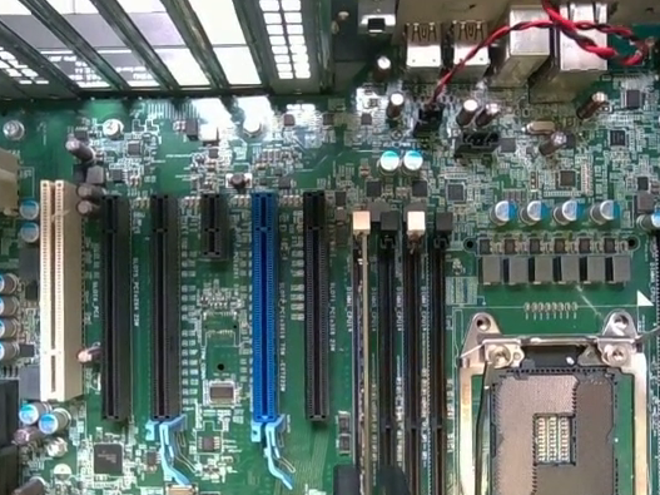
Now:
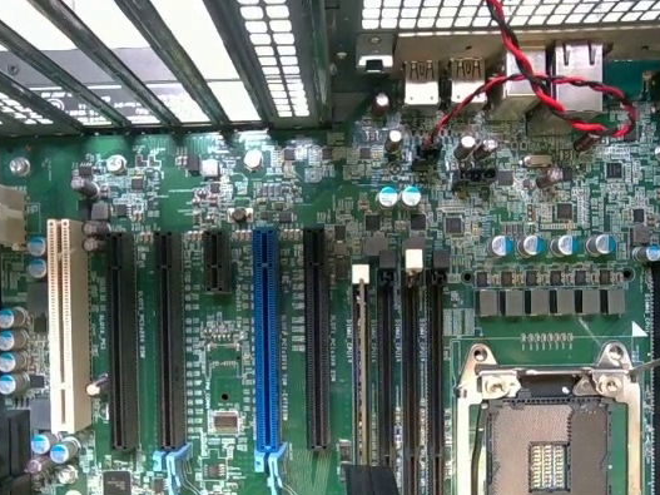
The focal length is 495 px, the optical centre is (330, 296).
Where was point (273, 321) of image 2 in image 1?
[272, 287]
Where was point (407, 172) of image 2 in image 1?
[409, 138]
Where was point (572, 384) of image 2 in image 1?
[577, 353]
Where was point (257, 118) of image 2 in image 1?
[257, 82]
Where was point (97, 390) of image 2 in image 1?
[88, 357]
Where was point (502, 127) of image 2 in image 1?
[505, 94]
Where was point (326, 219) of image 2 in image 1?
[326, 186]
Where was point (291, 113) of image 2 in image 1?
[291, 74]
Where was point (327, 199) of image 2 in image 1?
[327, 165]
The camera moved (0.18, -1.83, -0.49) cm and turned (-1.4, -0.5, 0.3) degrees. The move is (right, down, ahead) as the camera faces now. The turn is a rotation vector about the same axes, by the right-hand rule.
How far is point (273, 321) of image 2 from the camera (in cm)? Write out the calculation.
Match in image 1: (272, 287)
Lens distortion: small
With the camera's turn undone = (272, 287) rotated by (1.4, 0.5, -0.3) degrees = (276, 275)
Disparity in y = 275 - 321 = -46 px
Pixels from centre = 275 - 296 = -21 px
Depth = (focal length × move down - pixels from centre × move ahead) / disparity = (495 × (-1.83) - (-21) × (-0.49)) / (-46) = (-905.85 - 10.29) / (-46) = -916.14 / (-46) = 19.9 cm
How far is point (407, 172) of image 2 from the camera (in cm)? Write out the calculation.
Match in image 1: (409, 138)
Lens distortion: small
With the camera's turn undone = (409, 138) rotated by (1.4, 0.5, -0.3) degrees = (413, 124)
Disparity in y = 124 - 172 = -48 px
Pixels from centre = 124 - 296 = -172 px
Depth = (focal length × move down - pixels from centre × move ahead) / disparity = (495 × (-1.83) - (-172) × (-0.49)) / (-48) = (-905.85 - 84.28) / (-48) = -990.13 / (-48) = 20.6 cm
